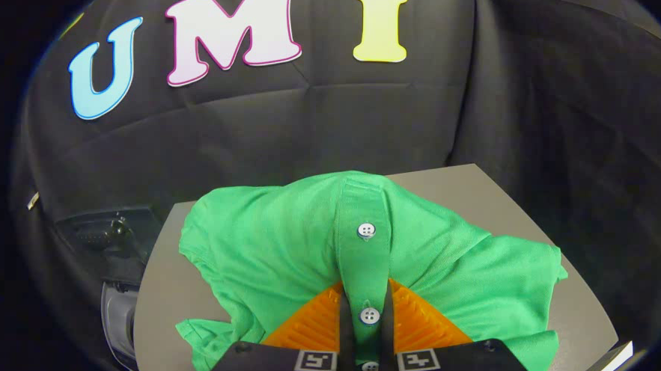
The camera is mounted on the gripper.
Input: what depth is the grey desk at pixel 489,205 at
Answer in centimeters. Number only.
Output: 21
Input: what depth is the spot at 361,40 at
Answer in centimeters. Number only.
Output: 56
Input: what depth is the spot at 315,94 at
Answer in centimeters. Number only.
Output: 63
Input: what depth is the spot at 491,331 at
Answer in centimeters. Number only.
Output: 10
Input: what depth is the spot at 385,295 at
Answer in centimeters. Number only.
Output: 12
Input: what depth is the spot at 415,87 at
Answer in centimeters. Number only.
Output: 67
